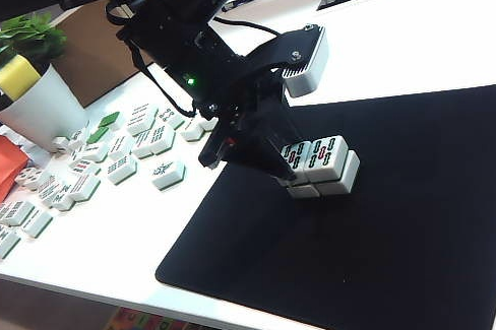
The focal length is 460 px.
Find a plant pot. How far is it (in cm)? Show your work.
Location: (49, 112)
Endpoints: (23, 135), (72, 92)
Span in pixels = √((72 − 23)² + (135 − 92)²) = 65 px
Real span ≈ 13.4 cm
Distance from the camera = focal length × real span ÷ span in pixels = 460 × 13.4 ÷ 65 = 94.8 cm
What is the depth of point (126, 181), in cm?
75.0
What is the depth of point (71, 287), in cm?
62.7
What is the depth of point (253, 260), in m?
0.477
